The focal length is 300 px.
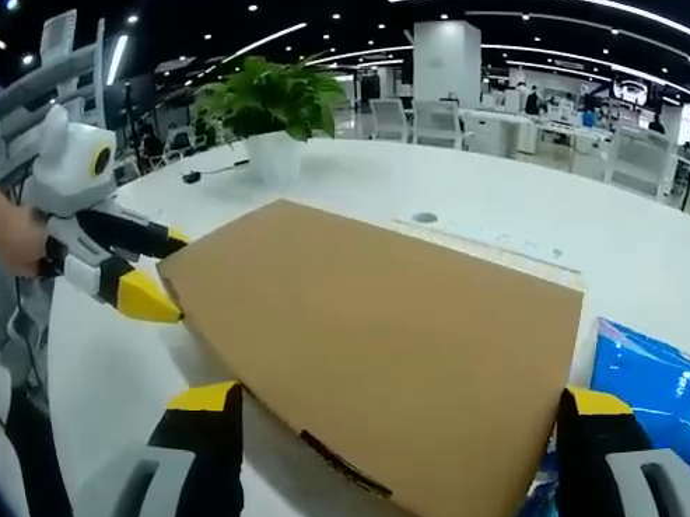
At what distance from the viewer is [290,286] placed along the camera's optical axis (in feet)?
0.561

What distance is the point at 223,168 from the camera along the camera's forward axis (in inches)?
39.14

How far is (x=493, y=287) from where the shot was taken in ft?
0.478

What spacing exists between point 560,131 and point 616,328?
2.962 metres

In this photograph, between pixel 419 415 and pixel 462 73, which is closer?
pixel 419 415

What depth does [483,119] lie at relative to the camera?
2499 millimetres

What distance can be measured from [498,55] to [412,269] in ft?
22.909

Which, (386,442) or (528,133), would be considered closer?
(386,442)

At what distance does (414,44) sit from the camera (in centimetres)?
437.4

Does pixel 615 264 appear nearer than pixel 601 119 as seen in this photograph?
Yes

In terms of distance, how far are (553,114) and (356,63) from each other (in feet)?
14.186

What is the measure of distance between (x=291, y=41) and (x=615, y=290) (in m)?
6.972

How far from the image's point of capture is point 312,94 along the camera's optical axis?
619 millimetres

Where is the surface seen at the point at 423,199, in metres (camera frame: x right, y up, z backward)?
(0.145, 0.111, -0.533)

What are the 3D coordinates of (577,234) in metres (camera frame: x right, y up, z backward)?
(0.376, 0.040, -0.374)

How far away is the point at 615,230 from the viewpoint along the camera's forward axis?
1.226 ft

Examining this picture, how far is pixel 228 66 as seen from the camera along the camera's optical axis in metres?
5.355

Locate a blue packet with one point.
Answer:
(659, 387)

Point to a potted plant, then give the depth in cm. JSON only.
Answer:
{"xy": [270, 107], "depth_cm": 59.1}
